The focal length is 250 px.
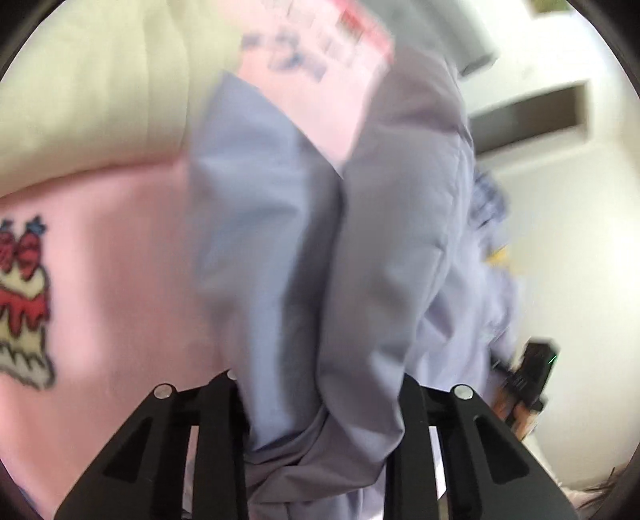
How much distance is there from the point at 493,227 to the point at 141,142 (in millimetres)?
694

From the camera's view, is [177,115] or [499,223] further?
[499,223]

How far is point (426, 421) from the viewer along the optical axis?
0.184 ft

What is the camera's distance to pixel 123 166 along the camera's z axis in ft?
0.416

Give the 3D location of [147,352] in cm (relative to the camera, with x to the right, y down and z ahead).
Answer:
(-10.8, 5.3, 12.4)

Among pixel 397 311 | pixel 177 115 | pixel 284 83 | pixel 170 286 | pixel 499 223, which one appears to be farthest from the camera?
pixel 499 223

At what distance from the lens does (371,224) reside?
0.252 ft

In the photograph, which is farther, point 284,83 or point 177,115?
point 284,83

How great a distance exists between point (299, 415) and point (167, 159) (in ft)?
0.617

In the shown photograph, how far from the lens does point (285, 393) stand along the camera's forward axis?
0.241 ft

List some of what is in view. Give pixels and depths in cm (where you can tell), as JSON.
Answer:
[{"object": "cream quilted cushion", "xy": [88, 92]}, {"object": "dark shelf", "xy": [532, 116]}, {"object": "large lavender padded jacket", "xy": [320, 248]}, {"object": "pink blanket", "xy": [132, 280], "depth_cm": 12.7}]

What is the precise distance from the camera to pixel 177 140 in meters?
0.129

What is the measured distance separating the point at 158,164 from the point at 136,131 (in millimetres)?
49

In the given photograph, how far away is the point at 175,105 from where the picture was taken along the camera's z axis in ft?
0.351

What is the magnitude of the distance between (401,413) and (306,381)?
0.034 metres

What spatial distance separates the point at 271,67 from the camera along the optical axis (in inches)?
9.90

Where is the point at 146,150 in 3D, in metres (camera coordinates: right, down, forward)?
(-0.116, -0.081, 0.124)

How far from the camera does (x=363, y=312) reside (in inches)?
2.79
